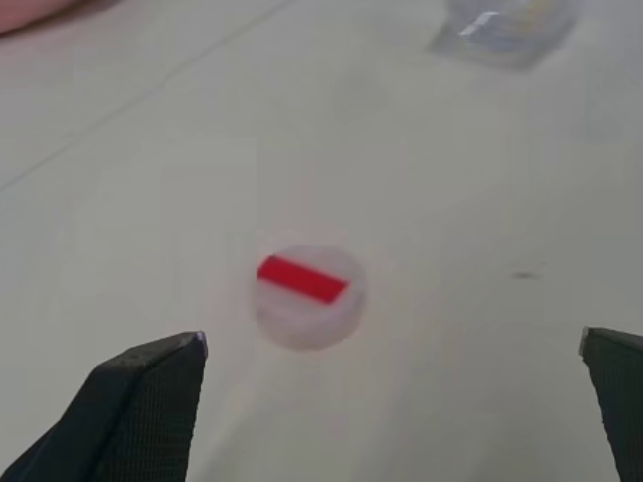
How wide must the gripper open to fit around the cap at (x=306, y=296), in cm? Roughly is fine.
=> 4 cm
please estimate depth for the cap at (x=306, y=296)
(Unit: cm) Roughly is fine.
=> 17 cm
